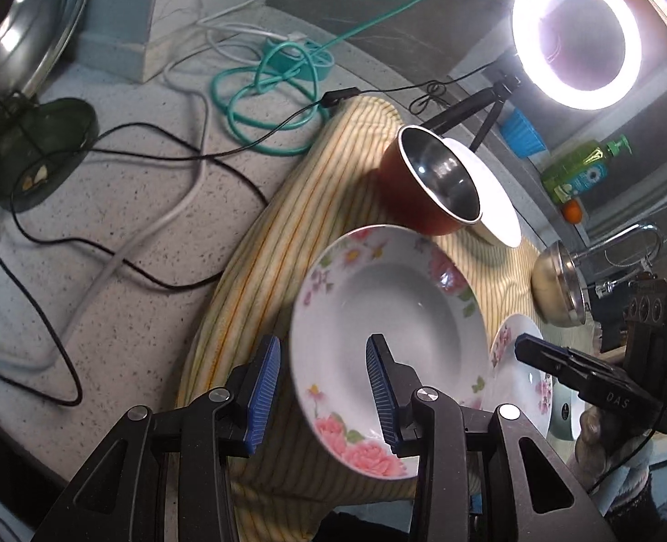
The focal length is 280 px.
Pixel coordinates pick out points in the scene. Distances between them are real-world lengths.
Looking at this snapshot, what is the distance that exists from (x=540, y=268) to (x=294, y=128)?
40.7 cm

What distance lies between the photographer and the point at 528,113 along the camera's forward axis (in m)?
0.481

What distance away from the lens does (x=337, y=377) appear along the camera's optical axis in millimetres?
168

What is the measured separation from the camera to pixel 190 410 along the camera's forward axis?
6.7 centimetres

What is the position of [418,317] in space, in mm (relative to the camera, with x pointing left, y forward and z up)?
(-71, 224, -38)

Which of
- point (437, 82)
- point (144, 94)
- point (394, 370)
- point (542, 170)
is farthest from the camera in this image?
point (542, 170)

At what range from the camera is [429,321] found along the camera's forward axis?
22.7cm

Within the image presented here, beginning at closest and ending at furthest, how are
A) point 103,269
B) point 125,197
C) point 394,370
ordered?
point 394,370
point 103,269
point 125,197

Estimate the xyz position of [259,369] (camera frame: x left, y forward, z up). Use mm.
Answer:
(25, 90, -34)

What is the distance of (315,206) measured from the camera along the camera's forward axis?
22.2 centimetres

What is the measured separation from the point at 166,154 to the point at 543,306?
1.707ft

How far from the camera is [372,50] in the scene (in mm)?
391

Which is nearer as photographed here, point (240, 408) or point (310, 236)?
point (240, 408)

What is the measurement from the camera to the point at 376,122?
31.4 cm

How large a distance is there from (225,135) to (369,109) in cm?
18.8

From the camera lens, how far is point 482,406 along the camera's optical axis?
0.633 feet

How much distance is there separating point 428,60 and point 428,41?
38mm

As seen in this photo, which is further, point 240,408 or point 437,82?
point 437,82

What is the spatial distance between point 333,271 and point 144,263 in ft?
0.446

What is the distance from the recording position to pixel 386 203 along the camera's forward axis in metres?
0.251

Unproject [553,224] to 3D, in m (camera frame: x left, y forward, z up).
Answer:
(-0.583, 0.567, 0.120)

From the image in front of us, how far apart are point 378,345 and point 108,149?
0.874 feet

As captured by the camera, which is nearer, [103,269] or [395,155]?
[103,269]
